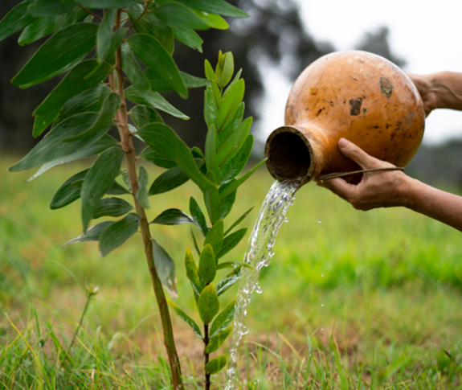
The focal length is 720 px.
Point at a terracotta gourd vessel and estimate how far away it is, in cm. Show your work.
Location: (347, 115)
Edge pixels: (265, 152), (414, 86)
Apparent size = √((414 − 265)² + (152 − 86)²) = 163 px
True size ≈ 29.0 cm
Distance = focal length × true size / apparent size = 720 × 29.0 / 163 = 128.1 cm
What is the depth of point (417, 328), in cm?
168.3
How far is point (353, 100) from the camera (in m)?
1.254
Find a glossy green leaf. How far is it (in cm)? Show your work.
Location: (57, 143)
Edge pixels: (11, 171), (97, 117)
Apparent size = √((97 − 11)² + (171 − 117)²) = 102 px
True size ≈ 14.2 cm
Distance = focal length × true size / apparent size = 720 × 14.2 / 102 = 100.2 cm
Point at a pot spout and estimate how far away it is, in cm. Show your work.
Location: (293, 154)
Edge pixels: (268, 137), (319, 173)
Apparent size = √((319 − 268)² + (173 − 137)²) = 62 px
True size ≈ 11.0 cm
Distance = focal length × true size / apparent size = 720 × 11.0 / 62 = 127.7 cm
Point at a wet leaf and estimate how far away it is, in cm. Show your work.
Location: (118, 233)
Edge pixels: (100, 250), (138, 216)
Apparent size = √((138 − 100)² + (250 − 216)²) = 51 px
True size ≈ 7.4 cm
Distance = focal length × true size / apparent size = 720 × 7.4 / 51 = 104.5 cm
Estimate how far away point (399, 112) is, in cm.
126.7
